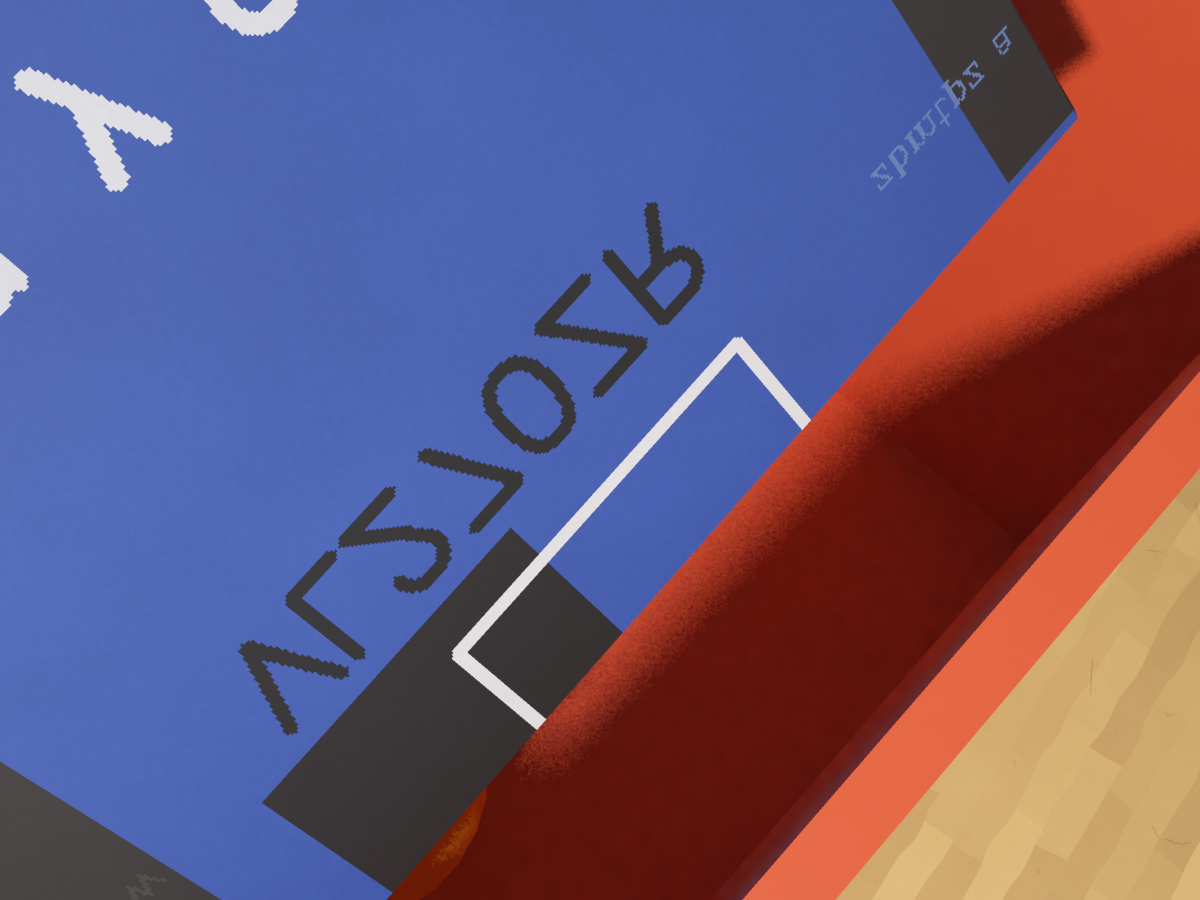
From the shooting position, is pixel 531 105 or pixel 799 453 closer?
pixel 531 105

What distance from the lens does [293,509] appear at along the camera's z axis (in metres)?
0.179

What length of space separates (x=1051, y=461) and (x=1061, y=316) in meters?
0.061

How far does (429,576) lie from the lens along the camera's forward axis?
19.0cm

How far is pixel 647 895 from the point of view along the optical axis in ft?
1.292

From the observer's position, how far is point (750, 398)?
20.5 cm

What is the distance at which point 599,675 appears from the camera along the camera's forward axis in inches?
16.29

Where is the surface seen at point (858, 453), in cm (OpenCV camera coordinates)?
(7.5, 0.1, 43.7)

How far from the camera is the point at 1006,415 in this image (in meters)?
0.380

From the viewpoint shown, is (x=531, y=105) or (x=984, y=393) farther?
(x=984, y=393)

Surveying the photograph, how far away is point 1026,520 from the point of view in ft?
1.360

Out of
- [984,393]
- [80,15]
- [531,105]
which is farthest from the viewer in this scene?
[984,393]

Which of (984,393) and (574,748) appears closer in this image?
(984,393)

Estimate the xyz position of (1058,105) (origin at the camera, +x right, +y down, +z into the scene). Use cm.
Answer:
(6.5, -4.9, 21.5)

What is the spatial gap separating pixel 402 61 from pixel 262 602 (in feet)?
0.215

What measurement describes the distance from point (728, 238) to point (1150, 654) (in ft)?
0.904

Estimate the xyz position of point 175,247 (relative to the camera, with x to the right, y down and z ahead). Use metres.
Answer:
(-0.046, -0.022, 0.164)

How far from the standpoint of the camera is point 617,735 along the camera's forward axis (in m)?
0.408

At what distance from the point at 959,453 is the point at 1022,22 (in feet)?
0.719

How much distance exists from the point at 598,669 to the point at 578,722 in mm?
16

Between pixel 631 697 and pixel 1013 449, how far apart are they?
121 millimetres

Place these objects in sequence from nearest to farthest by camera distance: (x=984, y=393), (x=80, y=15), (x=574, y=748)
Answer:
(x=80, y=15) < (x=984, y=393) < (x=574, y=748)

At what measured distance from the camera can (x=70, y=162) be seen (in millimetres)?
156
